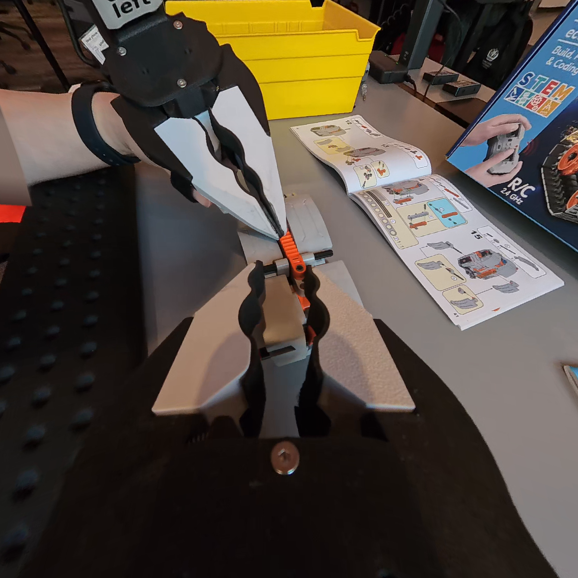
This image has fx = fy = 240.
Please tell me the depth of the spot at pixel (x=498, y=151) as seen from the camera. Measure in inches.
The depth is 10.1 inches.
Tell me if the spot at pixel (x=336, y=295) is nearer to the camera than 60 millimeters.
Nope
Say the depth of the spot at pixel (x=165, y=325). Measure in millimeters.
It's about 193 millimeters away.
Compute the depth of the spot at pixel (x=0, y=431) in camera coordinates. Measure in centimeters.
Somewhere near 13.3 centimeters.
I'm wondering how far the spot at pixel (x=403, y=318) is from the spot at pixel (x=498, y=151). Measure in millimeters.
The distance is about 220 millimeters.
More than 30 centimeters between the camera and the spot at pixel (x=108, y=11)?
Nope
